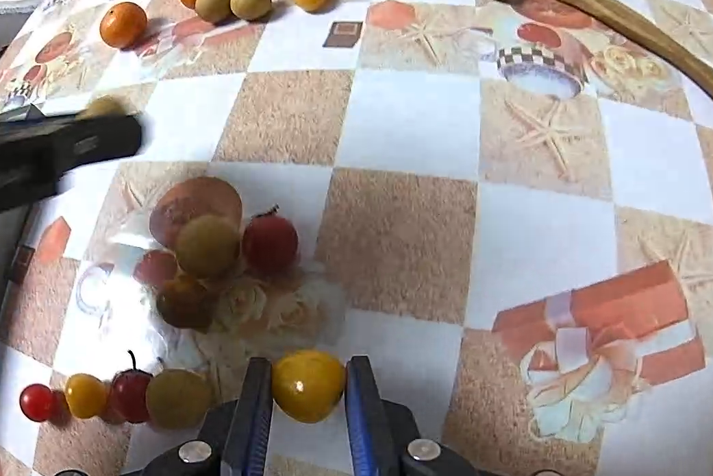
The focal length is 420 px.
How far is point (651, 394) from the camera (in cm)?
12.1
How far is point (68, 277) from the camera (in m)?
0.21
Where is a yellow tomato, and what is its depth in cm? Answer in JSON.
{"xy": [307, 385], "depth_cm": 11.5}
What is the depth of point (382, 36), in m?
0.21
